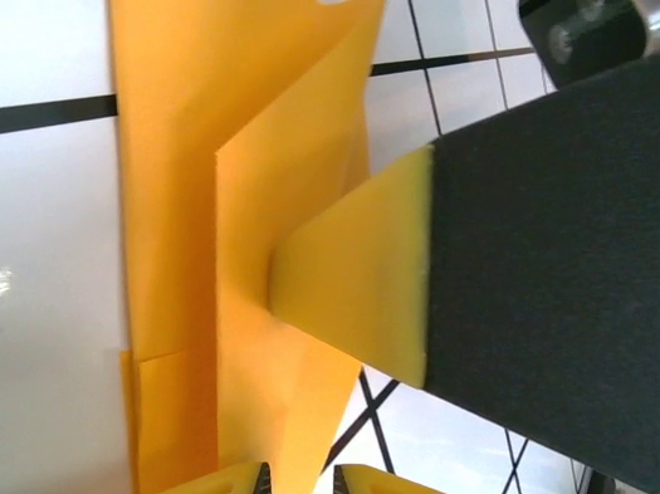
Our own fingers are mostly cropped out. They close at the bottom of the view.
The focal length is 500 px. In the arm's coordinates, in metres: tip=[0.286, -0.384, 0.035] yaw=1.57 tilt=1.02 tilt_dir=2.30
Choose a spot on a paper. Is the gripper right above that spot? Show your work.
Paper: pixel (172, 189)
Going straight down, the gripper lands at: (222, 470)
Error right in the image ≈ -0.016 m
Error up in the image ≈ 0.059 m
Image right, in the arm's axes = (cos(yaw), sin(yaw)) = (cos(1.57), sin(1.57)) = (0.001, 1.000)
Image up, in the arm's axes = (-sin(yaw), cos(yaw)) = (-1.000, 0.001)
Move = error right × image right + error up × image up = -0.016 × (0.001, 1.000) + 0.059 × (-1.000, 0.001) = (-0.059, -0.016) m
Target = tip + move = (0.286, -0.384) + (-0.059, -0.016) = (0.227, -0.400) m
Distance to move = √((-0.059)² + (-0.016)²) = 0.061 m
Lined up (within 0.02 m)? 0.061 ≥ 0.02, so no
